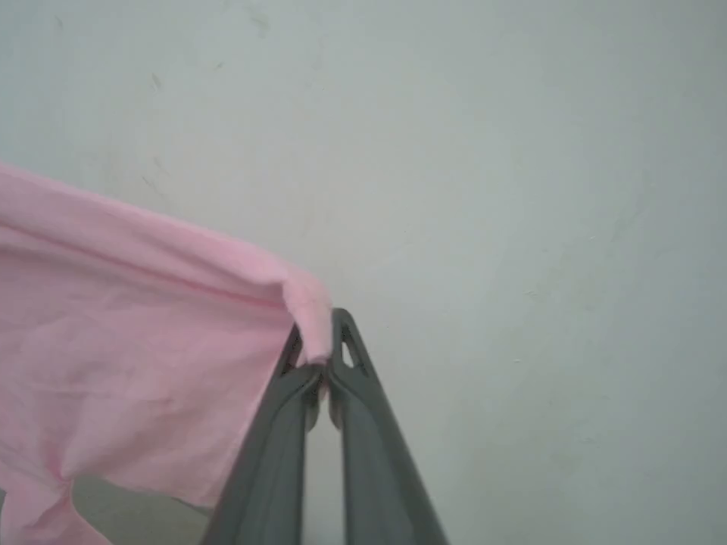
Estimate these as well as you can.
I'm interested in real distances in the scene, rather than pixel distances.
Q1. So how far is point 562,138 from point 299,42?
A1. 0.206 m

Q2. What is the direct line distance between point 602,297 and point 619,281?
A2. 0.016 m

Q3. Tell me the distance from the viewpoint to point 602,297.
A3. 0.285 m

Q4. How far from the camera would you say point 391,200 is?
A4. 0.295 m

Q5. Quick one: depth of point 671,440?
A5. 0.310 m

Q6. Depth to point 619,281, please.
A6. 0.278 m

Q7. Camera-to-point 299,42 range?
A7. 0.272 m

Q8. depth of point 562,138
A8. 0.284 m

